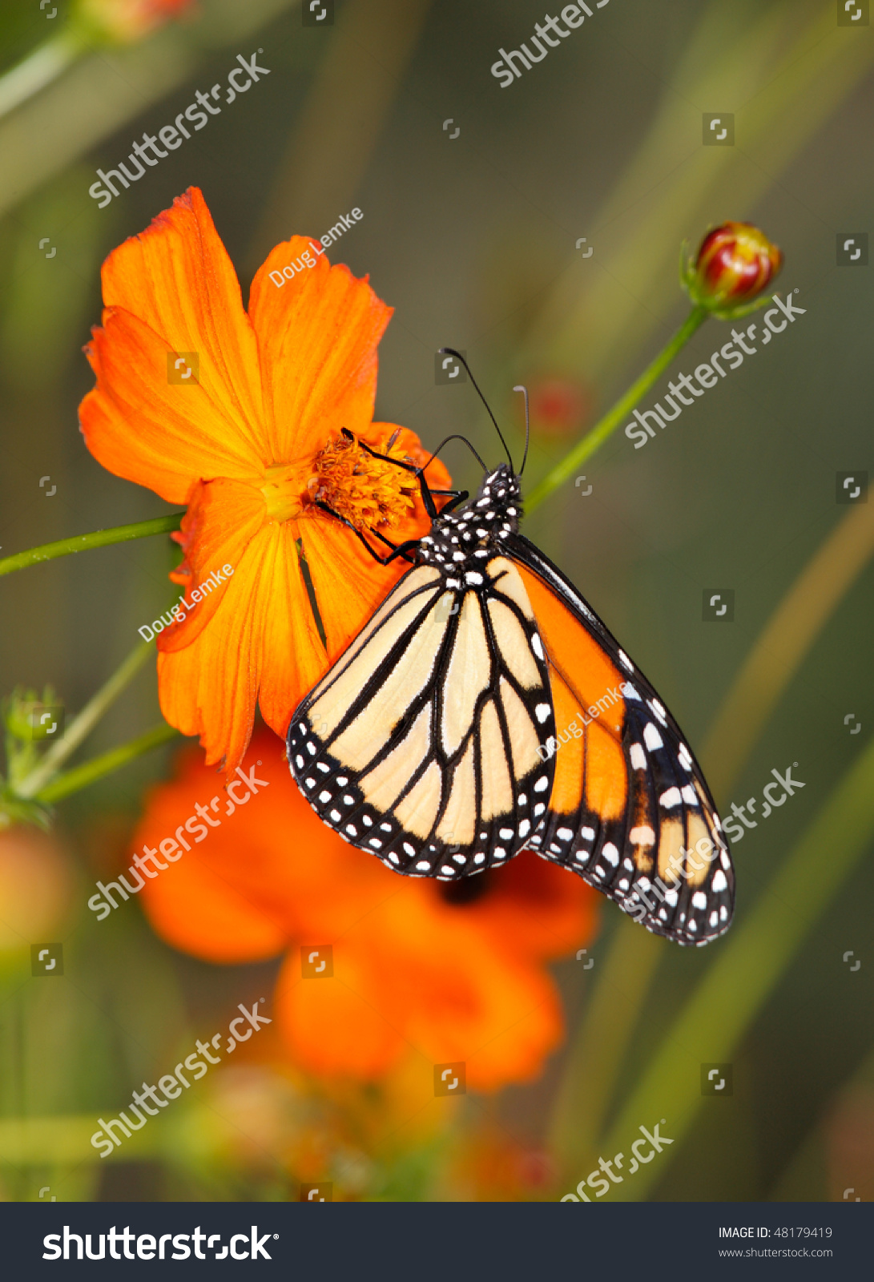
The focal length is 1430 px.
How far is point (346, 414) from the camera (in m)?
0.155
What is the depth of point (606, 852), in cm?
16.3
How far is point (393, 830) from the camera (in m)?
0.165
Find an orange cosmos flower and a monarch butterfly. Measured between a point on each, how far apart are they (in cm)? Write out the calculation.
Orange cosmos flower: pixel (249, 459), depth: about 15.1 cm
Monarch butterfly: pixel (508, 728), depth: about 16.6 cm
Offset in the image plane: about 4.1 cm
Depth offset = 16.6 - 15.1 = 1.5 cm
Total distance = sqrt(offset in the image plane^2 + depth offset^2) = sqrt(4.1^2 + 1.5^2) = 4.4 cm
